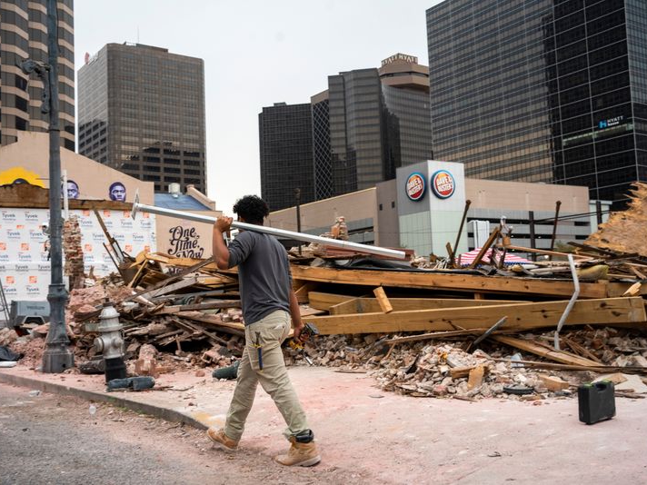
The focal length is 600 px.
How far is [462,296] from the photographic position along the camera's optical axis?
9.31 m

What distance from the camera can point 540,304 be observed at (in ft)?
25.3

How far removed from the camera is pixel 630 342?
7476 mm

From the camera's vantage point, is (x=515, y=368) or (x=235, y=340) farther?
(x=235, y=340)

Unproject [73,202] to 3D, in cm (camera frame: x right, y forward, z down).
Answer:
(-978, 2334, -154)

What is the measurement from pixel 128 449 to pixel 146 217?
70.0ft

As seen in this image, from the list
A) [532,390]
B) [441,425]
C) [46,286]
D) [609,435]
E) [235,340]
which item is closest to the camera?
[609,435]

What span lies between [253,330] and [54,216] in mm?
7419

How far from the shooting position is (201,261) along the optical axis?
12.8 metres

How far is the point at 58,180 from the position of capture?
1045 cm

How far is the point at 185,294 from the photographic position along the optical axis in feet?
37.8

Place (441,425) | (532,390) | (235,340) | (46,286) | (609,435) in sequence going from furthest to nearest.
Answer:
(46,286)
(235,340)
(532,390)
(441,425)
(609,435)

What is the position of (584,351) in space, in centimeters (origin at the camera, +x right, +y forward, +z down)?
(312, 730, 130)

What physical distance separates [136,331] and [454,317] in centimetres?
554

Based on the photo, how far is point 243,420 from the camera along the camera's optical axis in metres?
4.65

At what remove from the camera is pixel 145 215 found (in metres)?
25.9

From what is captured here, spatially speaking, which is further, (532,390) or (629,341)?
(629,341)

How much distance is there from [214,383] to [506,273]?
467cm

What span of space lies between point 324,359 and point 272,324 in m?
4.85

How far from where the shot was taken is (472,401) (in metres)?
6.00

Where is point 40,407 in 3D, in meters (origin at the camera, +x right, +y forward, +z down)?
(-3.44, 7.25, 2.00)

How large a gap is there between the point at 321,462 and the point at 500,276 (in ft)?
17.9

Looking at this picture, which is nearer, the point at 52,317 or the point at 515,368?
the point at 515,368
